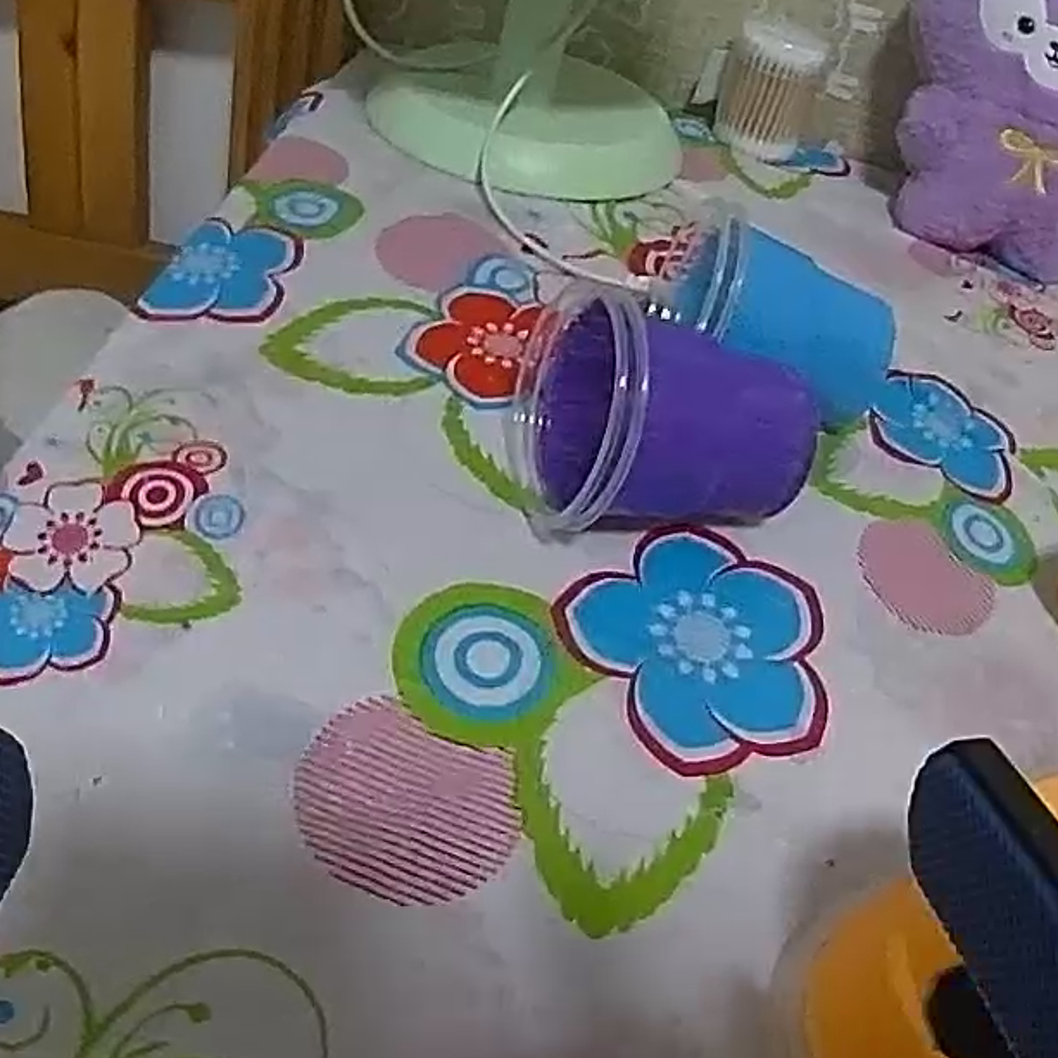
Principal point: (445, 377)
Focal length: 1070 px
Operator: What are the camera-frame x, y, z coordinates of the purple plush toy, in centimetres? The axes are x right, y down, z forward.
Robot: (30.5, -16.5, 50.3)
